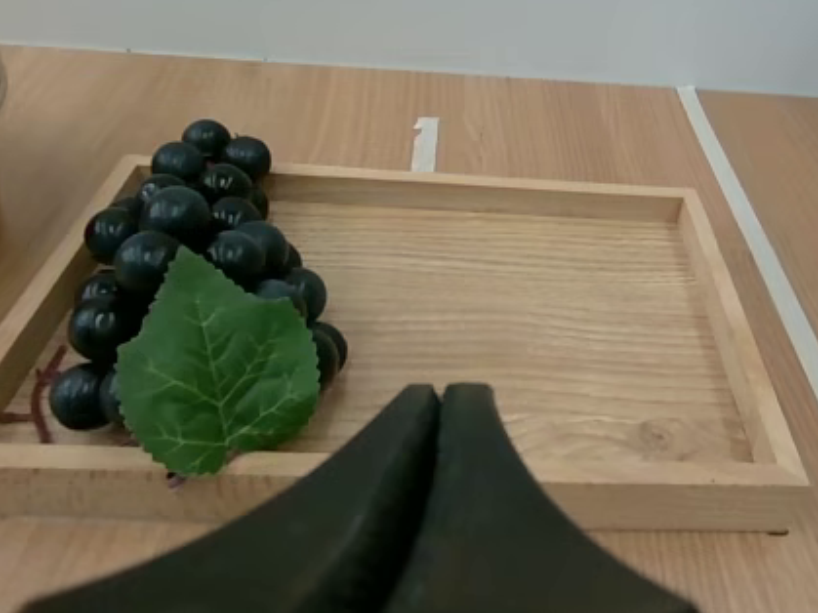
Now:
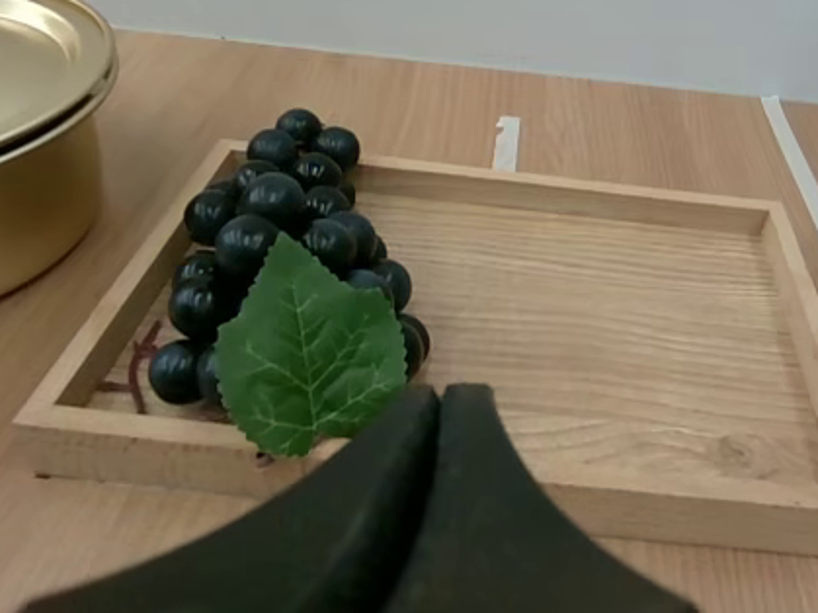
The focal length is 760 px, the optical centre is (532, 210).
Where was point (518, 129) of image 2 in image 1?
[436, 130]
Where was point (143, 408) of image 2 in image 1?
[47, 438]
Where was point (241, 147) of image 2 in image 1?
[145, 162]
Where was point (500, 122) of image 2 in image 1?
[418, 123]
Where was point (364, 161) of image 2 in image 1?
[276, 169]
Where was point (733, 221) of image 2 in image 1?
[650, 210]
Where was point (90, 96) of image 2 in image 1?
out of view
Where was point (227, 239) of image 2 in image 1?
[126, 256]
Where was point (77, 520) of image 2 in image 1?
out of view
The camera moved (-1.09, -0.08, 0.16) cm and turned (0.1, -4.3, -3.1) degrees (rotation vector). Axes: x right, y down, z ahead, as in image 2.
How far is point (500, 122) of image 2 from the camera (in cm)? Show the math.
Match in image 1: (418, 123)
Lens distortion: small
Corrected for the turn = (418, 123) rotated by (-0.1, 4.3, 3.1) degrees = (481, 121)
Parallax in x = 481 - 500 = -19 px
Pixels from centre = 481 - 532 = -51 px
Depth = (focal length * move right - pixels from centre * move ahead) / parallax = (760 * (-1.09) - (-51) * 0.16) / (-19) = (-828.4 - (-8.16)) / (-19) = -820.24 / (-19) = 43.2 cm
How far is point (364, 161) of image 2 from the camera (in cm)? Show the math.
Match in image 1: (276, 169)
Lens distortion: small
Corrected for the turn = (276, 169) rotated by (-0.1, 4.3, 3.1) degrees = (341, 159)
Parallax in x = 341 - 364 = -23 px
Pixels from centre = 341 - 532 = -191 px
Depth = (focal length * move right - pixels from centre * move ahead) / parallax = (760 * (-1.09) - (-191) * 0.16) / (-23) = (-828.4 - (-30.56)) / (-23) = -797.84 / (-23) = 34.7 cm
